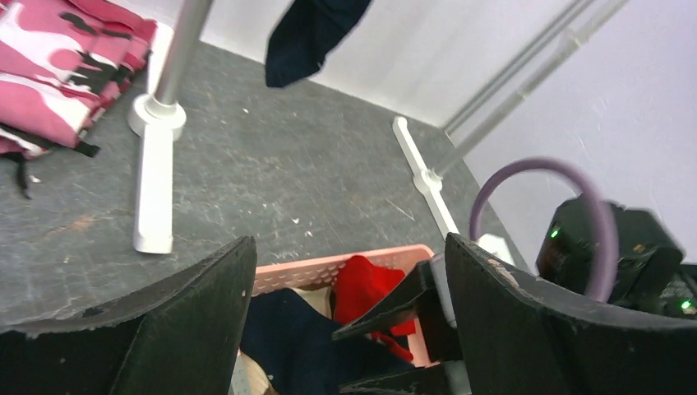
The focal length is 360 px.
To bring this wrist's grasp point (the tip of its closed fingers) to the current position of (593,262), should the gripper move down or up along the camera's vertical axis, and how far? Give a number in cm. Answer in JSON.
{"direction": "down", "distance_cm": 2.0}

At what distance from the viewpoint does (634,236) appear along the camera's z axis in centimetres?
21.0

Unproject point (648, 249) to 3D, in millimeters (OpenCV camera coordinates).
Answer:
(170, 30, 204)

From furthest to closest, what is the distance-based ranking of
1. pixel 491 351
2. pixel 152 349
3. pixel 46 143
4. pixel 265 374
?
pixel 46 143, pixel 265 374, pixel 491 351, pixel 152 349

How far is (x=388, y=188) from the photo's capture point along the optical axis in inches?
26.04

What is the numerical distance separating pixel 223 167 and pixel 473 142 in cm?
44.1

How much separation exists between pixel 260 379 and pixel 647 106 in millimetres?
867

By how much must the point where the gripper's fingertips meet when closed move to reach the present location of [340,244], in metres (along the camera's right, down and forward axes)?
(-0.017, 0.046, 0.351)

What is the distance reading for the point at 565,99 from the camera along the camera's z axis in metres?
0.839

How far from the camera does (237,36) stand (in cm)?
63.7

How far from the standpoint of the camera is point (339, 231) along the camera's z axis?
515mm

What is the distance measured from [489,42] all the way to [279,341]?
2.738 ft

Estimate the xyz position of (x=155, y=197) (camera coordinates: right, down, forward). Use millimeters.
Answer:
(-200, -2, 356)

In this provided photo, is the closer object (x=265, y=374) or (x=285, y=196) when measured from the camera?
(x=265, y=374)

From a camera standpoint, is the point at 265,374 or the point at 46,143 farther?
the point at 46,143

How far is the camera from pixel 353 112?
2.487ft

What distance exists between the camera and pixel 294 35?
1.176 feet

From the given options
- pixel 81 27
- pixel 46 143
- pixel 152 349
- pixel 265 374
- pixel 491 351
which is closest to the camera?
pixel 152 349

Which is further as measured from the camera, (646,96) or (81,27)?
(646,96)

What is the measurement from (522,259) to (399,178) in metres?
0.381

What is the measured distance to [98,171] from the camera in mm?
357

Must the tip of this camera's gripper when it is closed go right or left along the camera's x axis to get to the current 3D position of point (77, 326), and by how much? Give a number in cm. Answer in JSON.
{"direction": "left", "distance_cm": 4.5}

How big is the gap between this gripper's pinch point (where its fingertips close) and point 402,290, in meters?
0.132

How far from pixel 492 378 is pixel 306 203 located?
42.7cm

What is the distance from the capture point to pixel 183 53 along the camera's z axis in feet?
1.189

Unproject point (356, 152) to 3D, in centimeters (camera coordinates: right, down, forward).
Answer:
(0.4, -8.6, 67.0)

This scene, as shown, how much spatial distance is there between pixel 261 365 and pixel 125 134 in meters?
0.297
